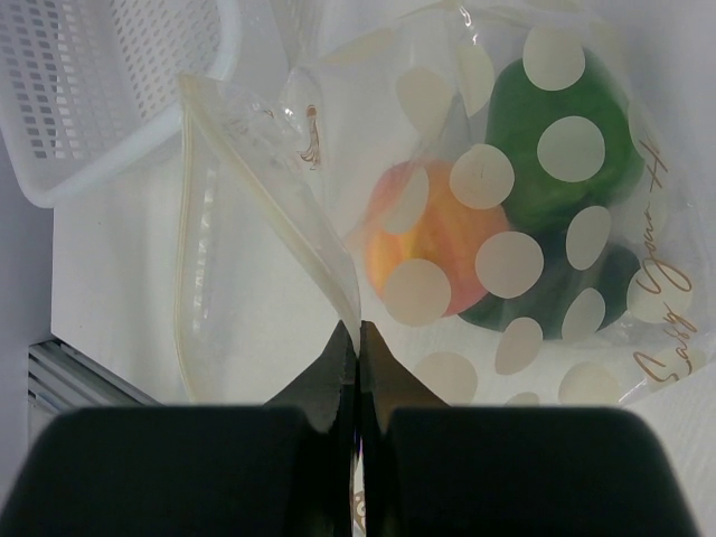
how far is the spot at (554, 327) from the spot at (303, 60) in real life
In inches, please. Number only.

10.5

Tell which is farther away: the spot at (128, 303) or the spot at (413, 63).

spot at (128, 303)

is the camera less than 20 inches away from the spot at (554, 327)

yes

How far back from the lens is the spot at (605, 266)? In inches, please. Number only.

9.3

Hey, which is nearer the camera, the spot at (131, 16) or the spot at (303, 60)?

spot at (303, 60)

